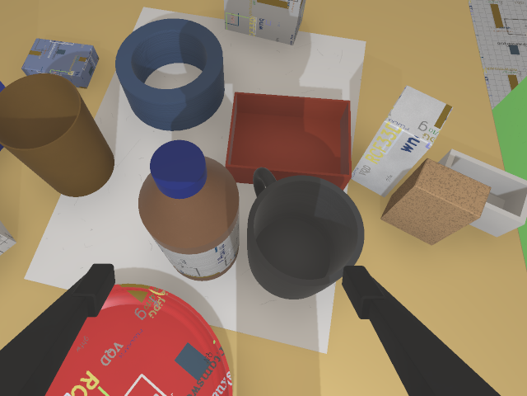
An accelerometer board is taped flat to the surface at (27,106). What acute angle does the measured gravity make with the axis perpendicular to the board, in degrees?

around 89°

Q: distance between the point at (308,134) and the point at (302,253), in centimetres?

around 12.6 centimetres

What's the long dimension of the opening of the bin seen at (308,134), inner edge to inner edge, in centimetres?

around 10.9 centimetres

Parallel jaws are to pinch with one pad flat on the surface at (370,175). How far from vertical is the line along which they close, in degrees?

around 90°

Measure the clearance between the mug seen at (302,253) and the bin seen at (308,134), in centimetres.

around 1.1 centimetres

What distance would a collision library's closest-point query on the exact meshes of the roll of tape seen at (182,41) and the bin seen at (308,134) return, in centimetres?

around 1.8 centimetres

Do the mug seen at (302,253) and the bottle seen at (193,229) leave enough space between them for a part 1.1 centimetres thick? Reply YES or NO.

NO

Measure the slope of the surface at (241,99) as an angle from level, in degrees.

around 90°

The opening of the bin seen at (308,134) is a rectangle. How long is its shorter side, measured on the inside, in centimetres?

around 7.9 centimetres

